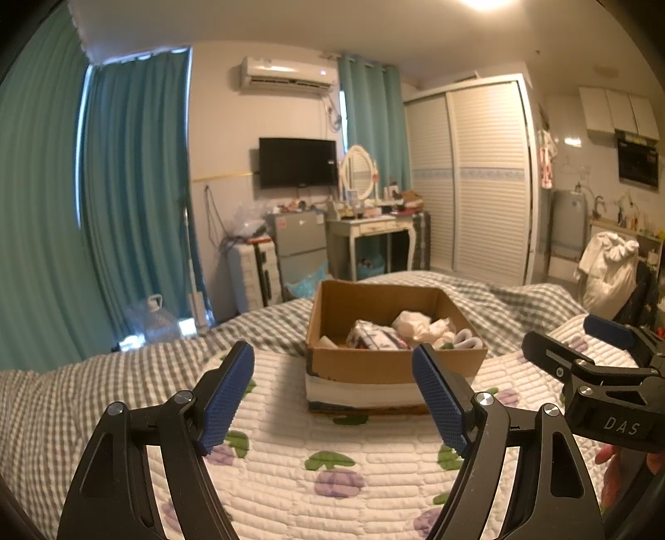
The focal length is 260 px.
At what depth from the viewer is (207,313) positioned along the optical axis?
1.913 metres

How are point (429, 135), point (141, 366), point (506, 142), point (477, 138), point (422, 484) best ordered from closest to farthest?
point (422, 484) < point (141, 366) < point (506, 142) < point (477, 138) < point (429, 135)

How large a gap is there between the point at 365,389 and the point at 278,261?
5.184 feet

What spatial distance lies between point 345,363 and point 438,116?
2.789 meters

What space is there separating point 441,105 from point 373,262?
1830 millimetres

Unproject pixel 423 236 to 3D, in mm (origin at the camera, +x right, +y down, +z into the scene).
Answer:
(940, -434, 2430)

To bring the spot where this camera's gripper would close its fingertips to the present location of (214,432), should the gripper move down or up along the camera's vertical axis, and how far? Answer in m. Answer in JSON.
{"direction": "down", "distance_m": 0.018}

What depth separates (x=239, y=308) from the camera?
193.7 cm

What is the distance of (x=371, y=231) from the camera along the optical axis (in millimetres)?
2086

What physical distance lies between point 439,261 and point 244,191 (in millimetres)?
2080

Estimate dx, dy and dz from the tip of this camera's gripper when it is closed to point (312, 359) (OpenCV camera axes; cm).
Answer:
(-1.8, 4.7, 12.8)

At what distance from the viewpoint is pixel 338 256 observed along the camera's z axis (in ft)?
7.184

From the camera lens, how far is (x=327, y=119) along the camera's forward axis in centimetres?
208.3

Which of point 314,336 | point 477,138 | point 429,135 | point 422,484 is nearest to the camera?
point 422,484

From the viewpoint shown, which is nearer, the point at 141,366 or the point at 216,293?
the point at 141,366

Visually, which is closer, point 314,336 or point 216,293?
point 314,336

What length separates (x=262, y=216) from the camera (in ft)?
5.856

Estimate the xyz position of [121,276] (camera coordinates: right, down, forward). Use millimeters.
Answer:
(-1606, -31, 1499)

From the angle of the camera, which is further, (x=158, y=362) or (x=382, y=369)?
(x=158, y=362)

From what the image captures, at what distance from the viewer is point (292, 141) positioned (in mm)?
1911

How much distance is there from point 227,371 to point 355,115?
2.667m

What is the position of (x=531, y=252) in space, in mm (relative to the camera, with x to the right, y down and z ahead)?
(1732, -234, 1694)

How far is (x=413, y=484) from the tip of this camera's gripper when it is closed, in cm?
21.5

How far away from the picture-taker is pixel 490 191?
1.893m

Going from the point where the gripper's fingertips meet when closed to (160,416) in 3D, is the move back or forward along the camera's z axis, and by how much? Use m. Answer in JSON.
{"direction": "back", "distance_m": 0.068}

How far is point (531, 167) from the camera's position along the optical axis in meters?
1.483

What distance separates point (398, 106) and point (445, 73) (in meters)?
0.850
